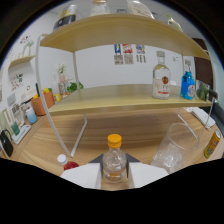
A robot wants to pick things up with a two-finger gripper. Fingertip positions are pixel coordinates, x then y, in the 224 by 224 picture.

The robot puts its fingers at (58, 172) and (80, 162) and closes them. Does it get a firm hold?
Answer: Yes

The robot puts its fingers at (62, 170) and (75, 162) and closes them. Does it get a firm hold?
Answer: Yes

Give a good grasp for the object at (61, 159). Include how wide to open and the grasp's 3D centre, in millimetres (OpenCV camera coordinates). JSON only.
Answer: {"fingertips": [[62, 171], [75, 160]], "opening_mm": 40, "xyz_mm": [-84, 105, 130]}

